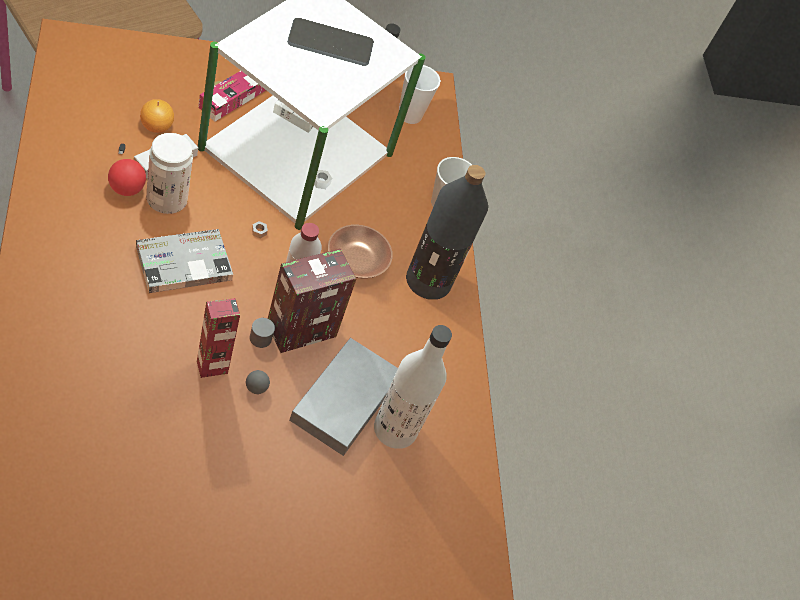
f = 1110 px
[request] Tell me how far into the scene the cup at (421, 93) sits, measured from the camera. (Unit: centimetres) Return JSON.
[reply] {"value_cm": 220}
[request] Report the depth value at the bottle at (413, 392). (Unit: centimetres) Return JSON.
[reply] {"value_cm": 171}
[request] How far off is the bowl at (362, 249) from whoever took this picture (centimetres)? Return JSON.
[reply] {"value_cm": 207}
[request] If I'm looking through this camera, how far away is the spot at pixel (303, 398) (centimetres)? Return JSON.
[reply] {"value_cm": 183}
